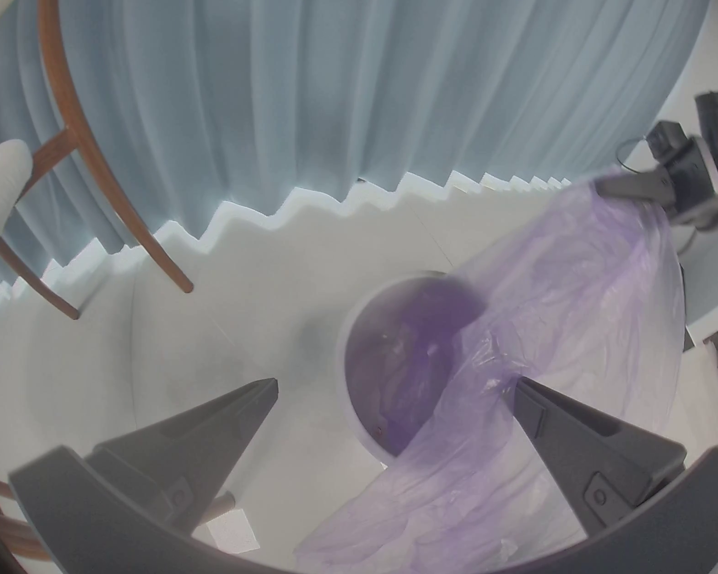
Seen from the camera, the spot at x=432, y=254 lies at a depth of 23.9 in.
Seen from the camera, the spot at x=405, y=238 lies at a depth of 24.5 in.
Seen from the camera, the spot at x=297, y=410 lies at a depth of 15.6 in.
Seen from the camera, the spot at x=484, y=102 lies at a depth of 18.3 in.
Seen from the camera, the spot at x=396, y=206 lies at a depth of 26.7 in.
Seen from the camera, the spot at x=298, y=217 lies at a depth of 23.6 in.
